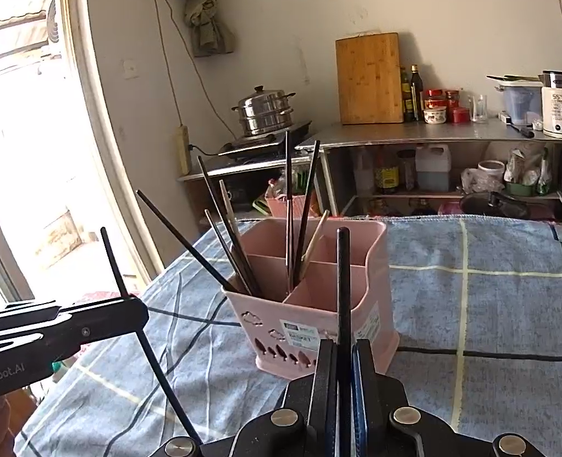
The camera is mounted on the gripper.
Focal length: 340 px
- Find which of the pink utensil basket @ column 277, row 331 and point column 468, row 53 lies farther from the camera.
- point column 468, row 53
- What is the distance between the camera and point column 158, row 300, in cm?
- 55.0 centimeters
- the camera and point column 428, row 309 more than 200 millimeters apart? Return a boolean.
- true
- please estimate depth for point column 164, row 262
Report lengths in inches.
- 61.5 inches
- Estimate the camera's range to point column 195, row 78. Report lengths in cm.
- 164.1 centimeters
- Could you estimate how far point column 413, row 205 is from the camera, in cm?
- 157.2 centimeters
